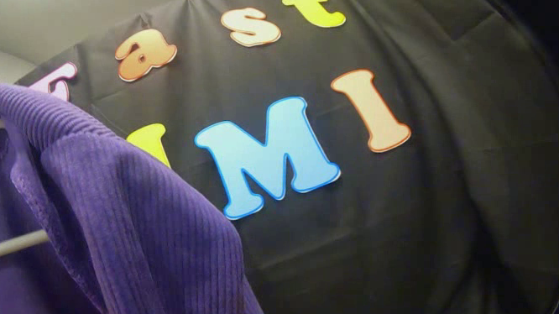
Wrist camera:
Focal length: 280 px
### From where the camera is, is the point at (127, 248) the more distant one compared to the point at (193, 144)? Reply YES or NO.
NO

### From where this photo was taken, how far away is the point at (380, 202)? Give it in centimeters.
It's 75.6 centimetres away.

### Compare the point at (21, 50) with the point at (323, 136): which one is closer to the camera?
Pretty sure it's the point at (323, 136).

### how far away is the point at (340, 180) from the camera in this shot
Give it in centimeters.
Its depth is about 75.6 centimetres.

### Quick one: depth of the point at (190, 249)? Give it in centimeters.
The camera is 9.8 centimetres from the point at (190, 249).

